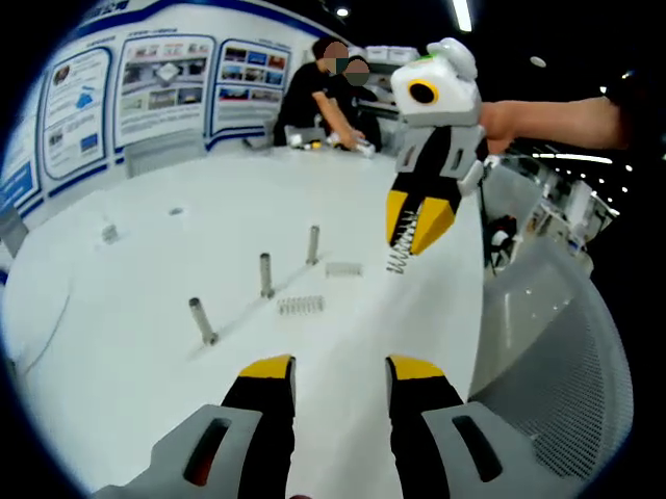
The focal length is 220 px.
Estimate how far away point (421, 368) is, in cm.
8.4
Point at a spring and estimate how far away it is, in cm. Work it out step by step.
Position in the image: (299, 306)
Edges: (278, 307), (324, 304)
Apparent size = √((324 - 278)² + (307 - 304)²) = 46 px
Real size ≈ 5.4 cm
Distance = focal length · real size / apparent size = 220 · 5.4 / 46 = 25.8 cm
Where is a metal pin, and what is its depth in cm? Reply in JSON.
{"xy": [209, 337], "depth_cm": 17.7}
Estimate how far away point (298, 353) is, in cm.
19.8
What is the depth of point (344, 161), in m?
1.045
